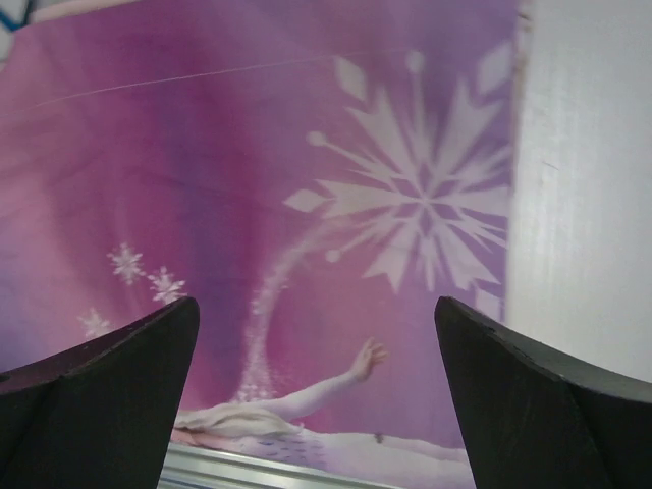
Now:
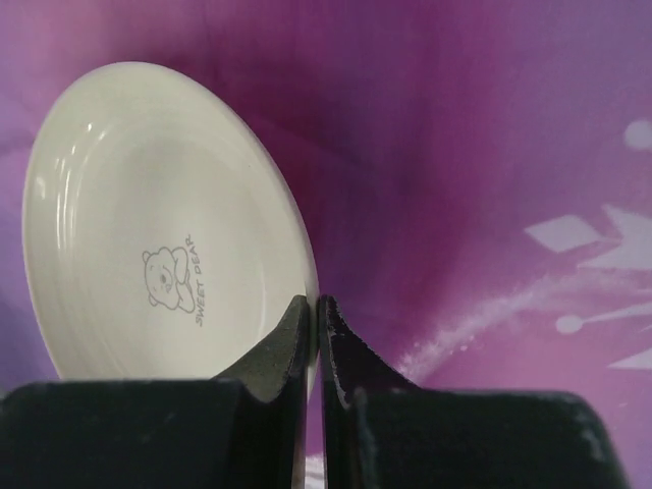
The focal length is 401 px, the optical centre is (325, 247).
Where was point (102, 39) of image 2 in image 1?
out of view
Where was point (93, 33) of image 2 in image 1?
out of view
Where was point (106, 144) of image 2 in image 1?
out of view
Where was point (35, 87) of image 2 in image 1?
out of view
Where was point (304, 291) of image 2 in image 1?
moved
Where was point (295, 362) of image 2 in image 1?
on the gripper
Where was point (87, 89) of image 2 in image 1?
out of view
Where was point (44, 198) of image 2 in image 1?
out of view
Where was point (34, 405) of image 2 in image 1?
on the gripper
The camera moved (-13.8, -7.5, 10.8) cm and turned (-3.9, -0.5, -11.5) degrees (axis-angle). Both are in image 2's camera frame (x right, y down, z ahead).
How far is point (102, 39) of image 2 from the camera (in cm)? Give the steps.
Same point in image 1: out of view, so can't triangulate
Depth ≈ 19.7 cm
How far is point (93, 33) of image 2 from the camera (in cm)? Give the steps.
Same point in image 1: out of view, so can't triangulate
Depth ≈ 19.8 cm
